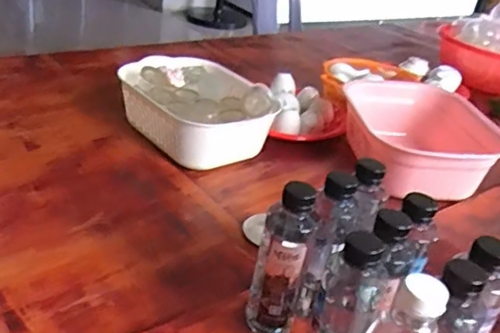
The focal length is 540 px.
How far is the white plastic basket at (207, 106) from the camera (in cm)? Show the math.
Endpoints: (116, 73), (265, 142)
Real span ≈ 30.2 cm
Apparent span = √((265 − 116)² + (142 − 73)²) = 164 px
Depth = focal length × real span / apparent span = 540 × 30.2 / 164 = 99.4 cm
